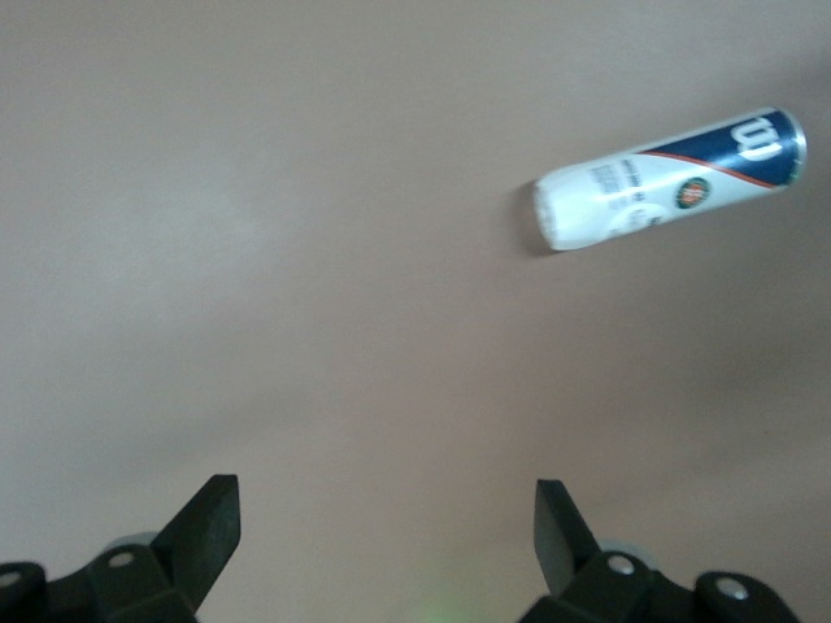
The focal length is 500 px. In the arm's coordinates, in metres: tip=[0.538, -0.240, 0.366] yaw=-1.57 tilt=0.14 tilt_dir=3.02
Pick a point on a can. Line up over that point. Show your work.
Can: pixel (748, 156)
Going straight down, the gripper lands at: (415, 296)
Offset right in the picture ≈ 0.283 m
Offset up in the picture ≈ 0.130 m
Picture right, in the arm's axes = (cos(yaw), sin(yaw)) = (cos(-1.57), sin(-1.57)) = (0.001, -1.000)
Picture up, in the arm's axes = (-sin(yaw), cos(yaw)) = (1.000, 0.001)
Move = offset right × picture right + offset up × picture up = 0.283 × (0.001, -1.000) + 0.130 × (1.000, 0.001) = (0.130, -0.283) m
Target = tip + move = (0.538, -0.240) + (0.130, -0.283) = (0.668, -0.523) m
Length of the move = √(0.130² + (-0.283)²) = 0.311 m
Already lined up (within 0.02 m)? 0.311 ≥ 0.02, so no
